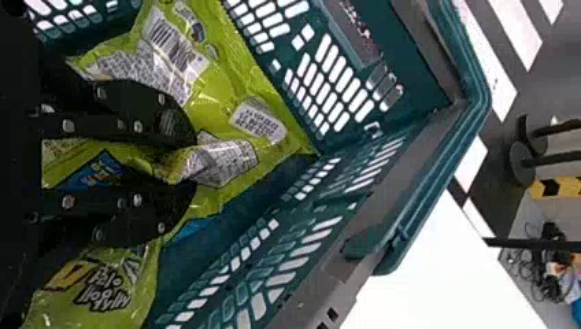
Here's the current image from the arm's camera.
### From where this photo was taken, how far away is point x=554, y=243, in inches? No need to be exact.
52 in.

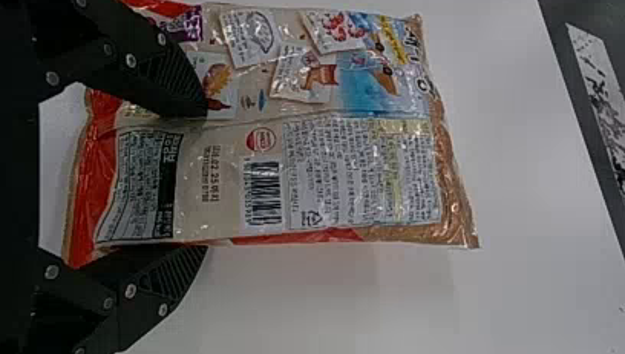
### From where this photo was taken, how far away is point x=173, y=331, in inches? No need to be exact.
7 in.

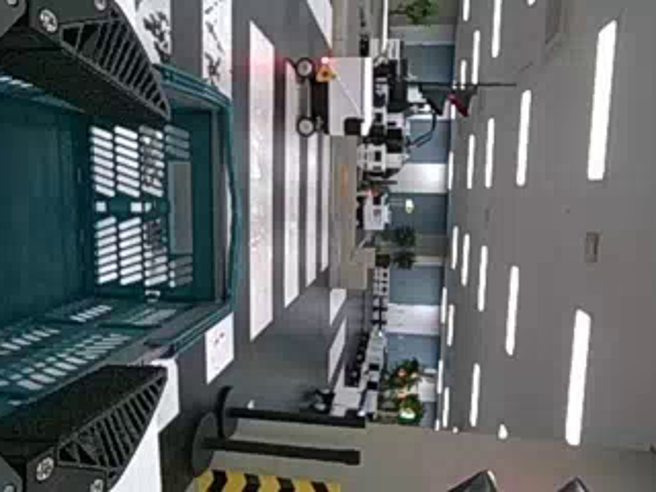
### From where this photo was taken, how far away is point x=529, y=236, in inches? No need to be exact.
220 in.

